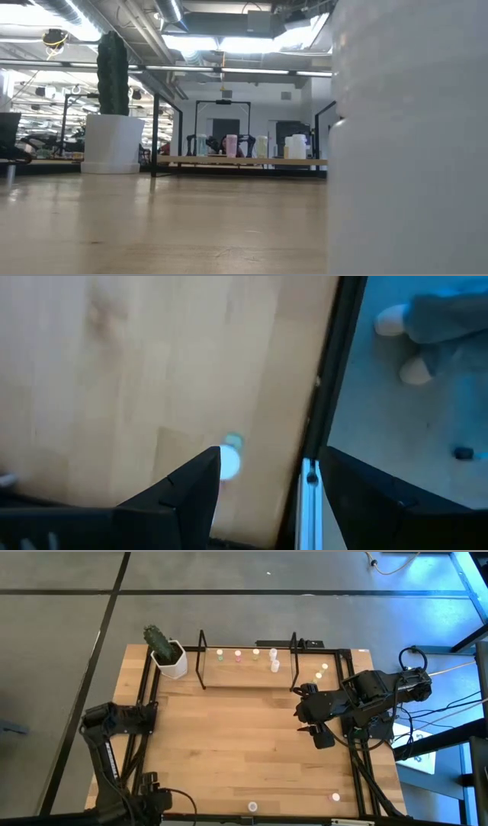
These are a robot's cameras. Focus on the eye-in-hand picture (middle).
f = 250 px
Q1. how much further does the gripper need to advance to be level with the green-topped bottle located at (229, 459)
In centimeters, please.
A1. 7.8 centimeters

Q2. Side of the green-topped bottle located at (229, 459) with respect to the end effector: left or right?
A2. left

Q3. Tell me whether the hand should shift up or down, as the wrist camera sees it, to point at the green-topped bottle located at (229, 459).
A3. down

